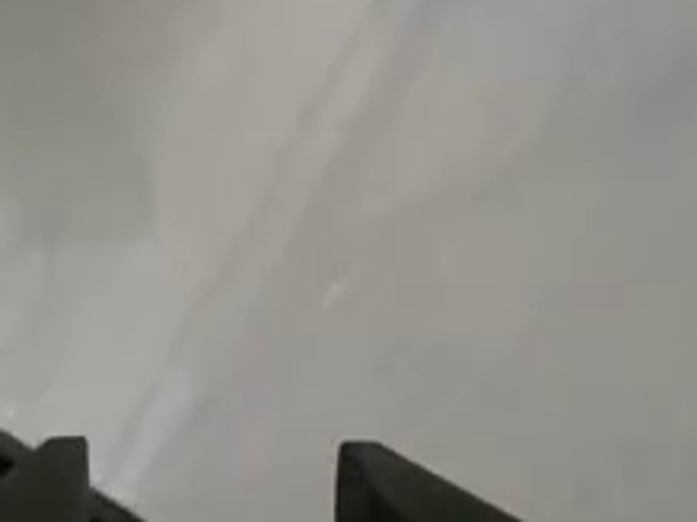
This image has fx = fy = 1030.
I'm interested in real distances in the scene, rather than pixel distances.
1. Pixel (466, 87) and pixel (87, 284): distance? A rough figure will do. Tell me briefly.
Estimated: 128 mm.
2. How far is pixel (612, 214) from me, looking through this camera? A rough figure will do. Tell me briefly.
About 321 mm.
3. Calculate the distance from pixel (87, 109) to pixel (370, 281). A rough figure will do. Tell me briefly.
It comes to 85 mm.
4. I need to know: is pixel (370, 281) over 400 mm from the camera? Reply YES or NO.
NO.
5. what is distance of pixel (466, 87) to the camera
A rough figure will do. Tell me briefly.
Its depth is about 305 mm.
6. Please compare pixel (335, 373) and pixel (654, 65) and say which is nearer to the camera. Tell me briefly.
Pixel (335, 373), by the look of it.
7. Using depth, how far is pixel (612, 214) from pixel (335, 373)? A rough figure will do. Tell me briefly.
They're about 106 mm apart.
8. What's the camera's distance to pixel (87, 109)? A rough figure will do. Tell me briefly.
Approximately 244 mm.
